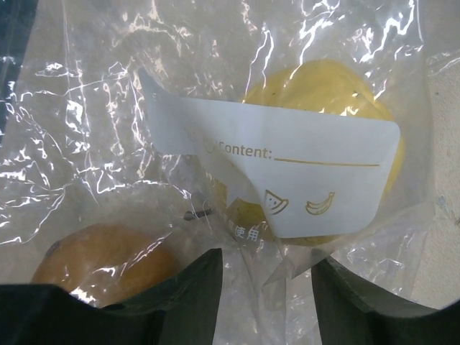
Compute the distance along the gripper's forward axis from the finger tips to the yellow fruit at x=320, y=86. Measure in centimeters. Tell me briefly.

4.4 cm along the approach axis.

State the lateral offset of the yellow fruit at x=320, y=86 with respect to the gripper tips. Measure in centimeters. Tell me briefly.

Approximately 2.4 cm right.

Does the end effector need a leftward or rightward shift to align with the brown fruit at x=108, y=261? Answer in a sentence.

For the brown fruit at x=108, y=261, it's left.

